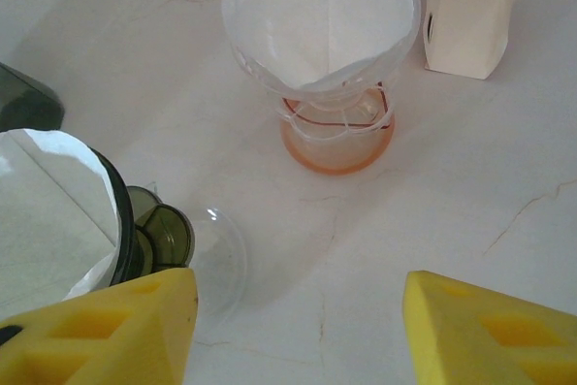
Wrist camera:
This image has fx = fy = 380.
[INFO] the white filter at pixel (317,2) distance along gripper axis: 18.3 centimeters
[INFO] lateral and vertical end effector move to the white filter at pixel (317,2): 1.1 centimeters right / 4.9 centimeters up
